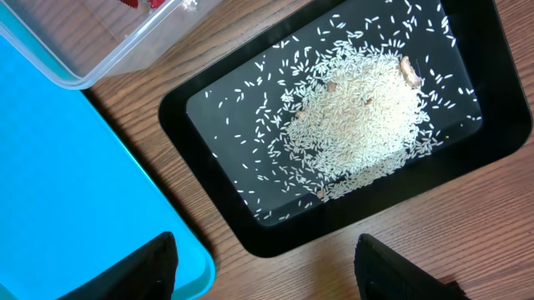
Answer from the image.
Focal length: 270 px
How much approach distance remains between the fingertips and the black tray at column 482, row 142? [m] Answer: about 0.165 m
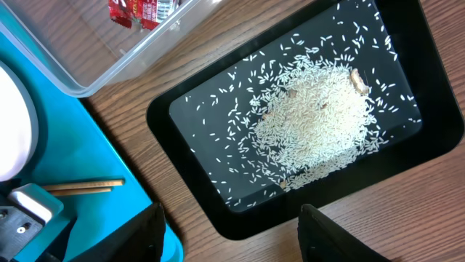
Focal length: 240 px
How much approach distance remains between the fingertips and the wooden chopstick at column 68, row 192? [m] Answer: about 0.183 m
